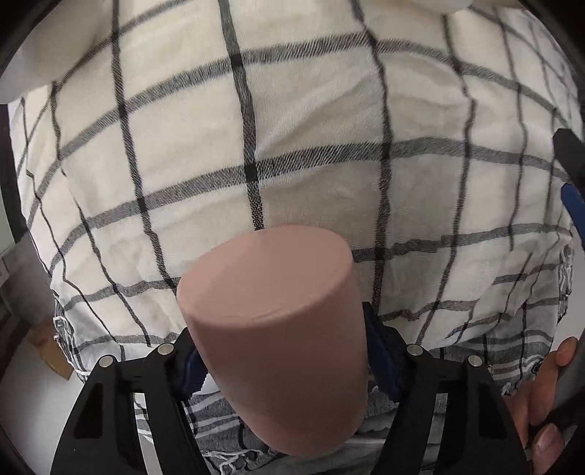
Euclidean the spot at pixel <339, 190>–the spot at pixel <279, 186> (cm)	2.5
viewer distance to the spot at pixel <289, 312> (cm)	5.4
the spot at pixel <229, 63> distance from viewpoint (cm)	6.2
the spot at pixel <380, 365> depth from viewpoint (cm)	7.1
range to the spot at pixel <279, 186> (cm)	8.9
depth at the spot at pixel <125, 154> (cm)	7.7
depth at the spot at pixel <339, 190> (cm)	9.0
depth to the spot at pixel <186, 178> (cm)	8.5
